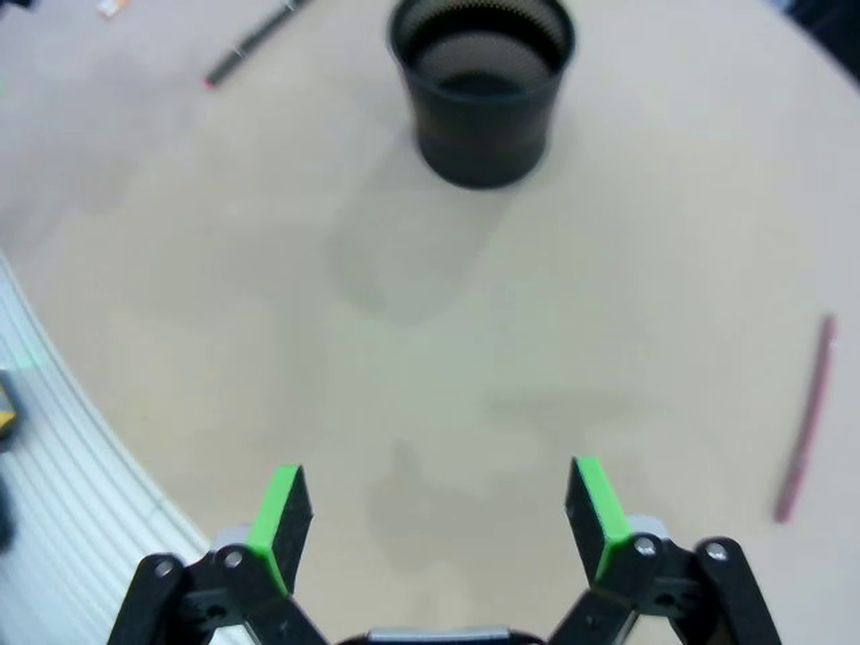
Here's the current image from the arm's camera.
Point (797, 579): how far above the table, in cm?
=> about 0.0 cm
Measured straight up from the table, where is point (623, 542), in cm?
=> about 16.9 cm
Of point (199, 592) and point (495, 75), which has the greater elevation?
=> point (199, 592)
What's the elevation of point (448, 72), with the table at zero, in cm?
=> about 3.0 cm
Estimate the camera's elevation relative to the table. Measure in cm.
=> about 27.2 cm
